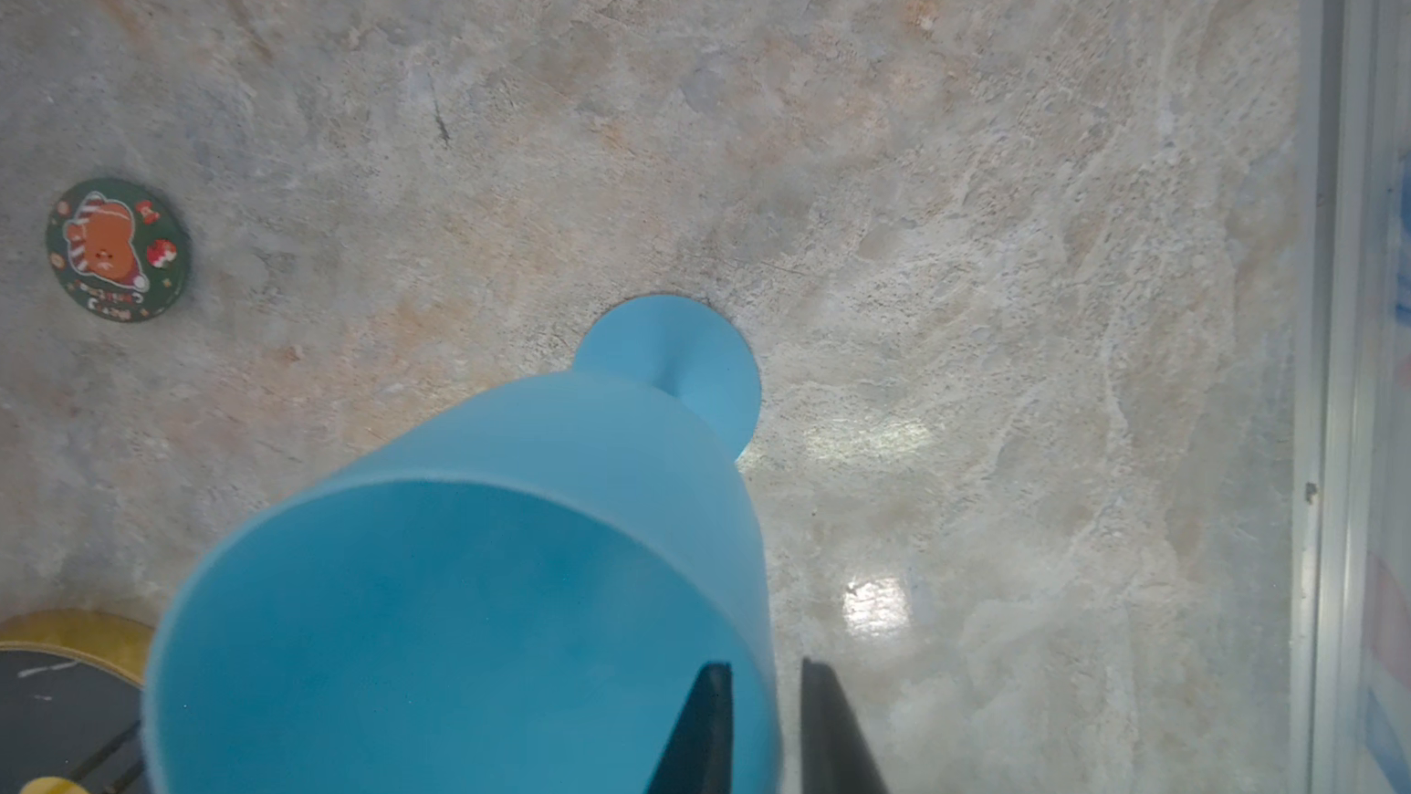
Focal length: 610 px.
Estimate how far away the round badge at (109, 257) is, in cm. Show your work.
Real span ≈ 4.9 cm
Edge pixels: (71, 296), (164, 203)
Span in the image = √((164 - 71)² + (296 - 203)²) = 132 px
Depth = focal length · real span / span in the image = 610 · 4.9 / 132 = 22.6 cm
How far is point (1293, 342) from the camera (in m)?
0.24
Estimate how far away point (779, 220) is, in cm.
23.4
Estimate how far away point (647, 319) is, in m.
0.24
